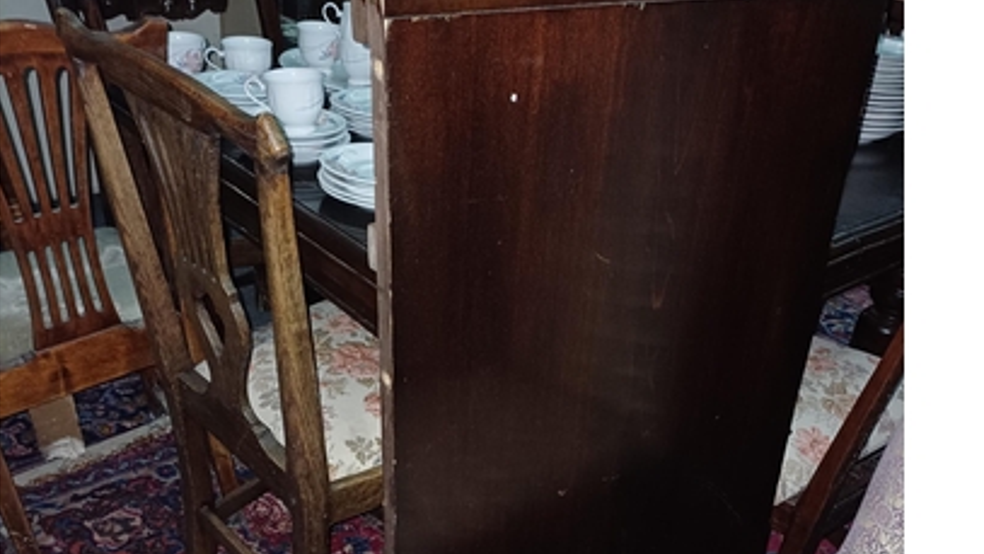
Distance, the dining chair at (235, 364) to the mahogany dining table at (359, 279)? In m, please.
0.25

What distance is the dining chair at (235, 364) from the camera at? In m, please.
1.87

